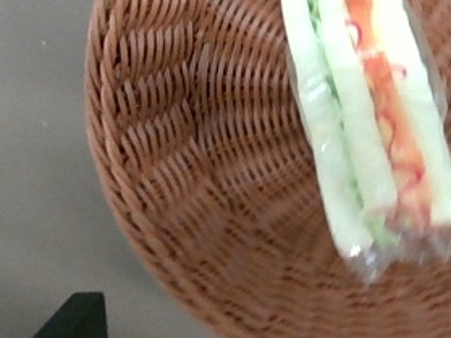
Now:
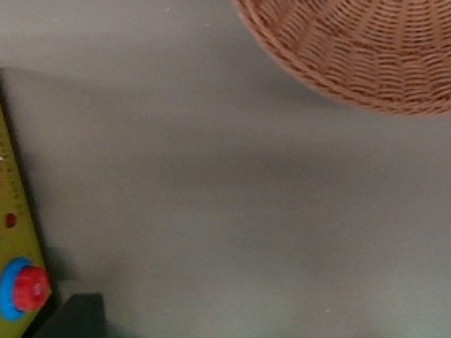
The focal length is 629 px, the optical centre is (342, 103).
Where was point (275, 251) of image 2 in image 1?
out of view
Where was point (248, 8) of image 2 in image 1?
[103, 128]
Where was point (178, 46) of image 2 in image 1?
out of view
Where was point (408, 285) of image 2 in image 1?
out of view
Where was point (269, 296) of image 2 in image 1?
out of view
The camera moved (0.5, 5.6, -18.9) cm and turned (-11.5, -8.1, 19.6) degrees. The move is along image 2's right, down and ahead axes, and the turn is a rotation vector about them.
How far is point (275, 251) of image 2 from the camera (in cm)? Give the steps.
Same point in image 1: out of view, so can't triangulate
Estimated depth ≈ 64.6 cm
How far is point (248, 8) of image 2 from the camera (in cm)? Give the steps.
Same point in image 1: (103, 128)
Lens distortion: small
Corrected for the turn = (103, 128) rotated by (11.5, 8.1, -19.6) degrees = (199, 66)
Parallax in y = 66 − 8 = 58 px
Pixels from centre = 66 − 103 = -37 px
Depth = (focal length × move down − pixels from centre × move ahead) ÷ parallax = (629 × 5.6 − (-37) × (-18.9)) ÷ 58 = (3522.4 − 699.3) ÷ 58 = 2823.1 ÷ 58 = 48.7 cm
